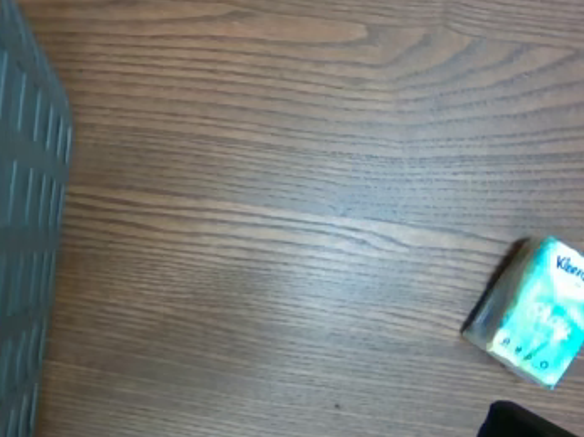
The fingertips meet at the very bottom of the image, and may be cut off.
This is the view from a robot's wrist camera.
Is the Kleenex pack located at (544, 305) on the gripper's right or left side?
Answer:
right
remaining gripper advance to the Kleenex pack located at (544, 305)?
Answer:
18.6 cm
